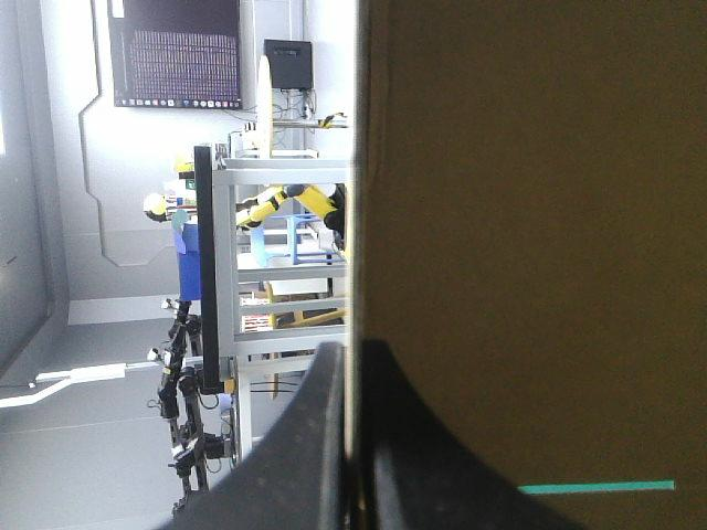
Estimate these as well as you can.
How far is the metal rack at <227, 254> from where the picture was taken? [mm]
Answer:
Its depth is about 1491 mm.
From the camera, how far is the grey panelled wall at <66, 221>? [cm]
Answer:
Around 461 cm.
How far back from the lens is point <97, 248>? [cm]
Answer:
Roughly 470 cm.
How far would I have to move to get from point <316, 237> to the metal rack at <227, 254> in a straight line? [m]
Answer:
I'd say 2.09 m.
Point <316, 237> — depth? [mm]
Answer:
I'd estimate 3577 mm.
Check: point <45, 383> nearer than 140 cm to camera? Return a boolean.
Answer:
False
